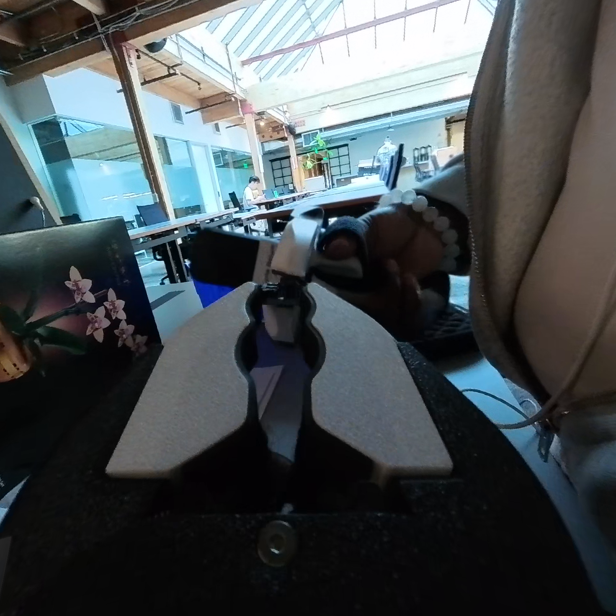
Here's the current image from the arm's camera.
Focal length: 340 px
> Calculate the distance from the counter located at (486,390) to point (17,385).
380 mm
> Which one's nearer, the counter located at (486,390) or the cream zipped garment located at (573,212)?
The cream zipped garment
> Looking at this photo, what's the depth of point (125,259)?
375 mm
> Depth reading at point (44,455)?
267 mm
